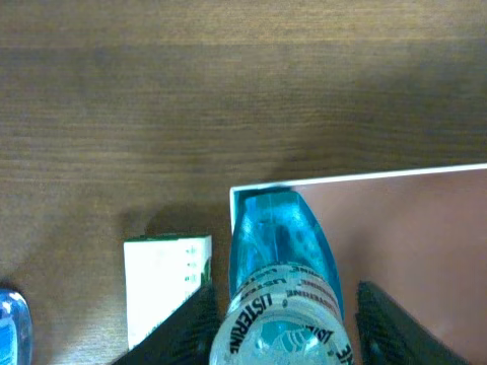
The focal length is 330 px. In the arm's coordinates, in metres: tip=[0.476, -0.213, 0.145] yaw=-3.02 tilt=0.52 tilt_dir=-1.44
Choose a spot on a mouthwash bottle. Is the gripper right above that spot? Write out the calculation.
Mouthwash bottle: at (282, 329)
Going straight down, the gripper lands at: (287, 299)
Error right in the image ≈ -0.001 m
Error up in the image ≈ 0.002 m
Image right, in the arm's axes = (cos(yaw), sin(yaw)) = (cos(-3.02), sin(-3.02)) = (-0.993, -0.121)
Image up, in the arm's axes = (-sin(yaw), cos(yaw)) = (0.121, -0.993)
Move = error right · image right + error up · image up = -0.001 · (-0.993, -0.121) + 0.002 · (0.121, -0.993) = (0.001, -0.002) m
Goal = tip + move = (0.476, -0.213) + (0.001, -0.002) = (0.477, -0.215) m
Distance to move = √(0.001² + (-0.002)²) = 0.002 m
Lined up (within 0.02 m)? 0.002 < 0.02, so yes
